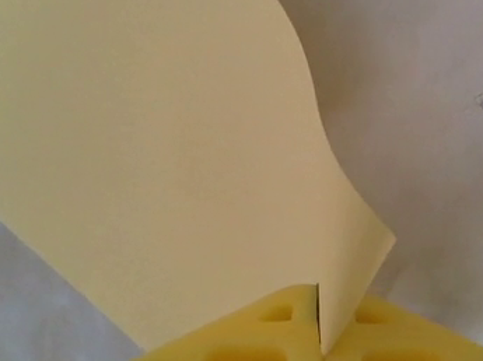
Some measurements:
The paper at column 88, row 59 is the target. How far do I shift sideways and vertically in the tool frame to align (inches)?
The gripper should go 2.1 in to the left and 1.1 in up.
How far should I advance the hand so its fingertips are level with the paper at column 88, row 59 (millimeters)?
That'd be 49 mm.
